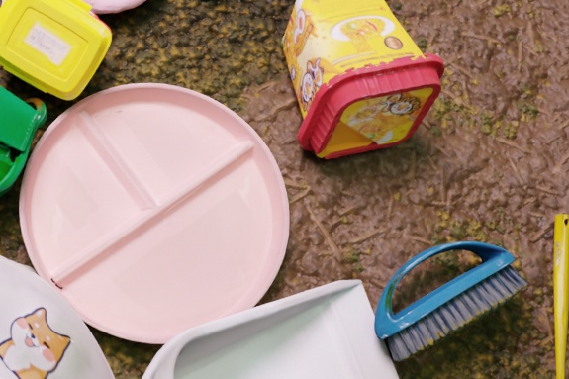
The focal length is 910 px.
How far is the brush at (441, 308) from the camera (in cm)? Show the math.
Edge pixels: (374, 330), (507, 251)
Real span across the line of sight ≈ 13.2 cm
Apparent span = √((507 - 374)² + (330 - 251)²) = 155 px
Distance = focal length · real span / apparent span = 910 · 13.2 / 155 = 77.5 cm
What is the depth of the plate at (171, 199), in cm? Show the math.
Edge pixels: (18, 214), (290, 214)
Real span across the line of sight ≈ 23.1 cm
Apparent span = 290 - 18 = 272 px
Distance = focal length · real span / apparent span = 910 · 23.1 / 272 = 77.3 cm
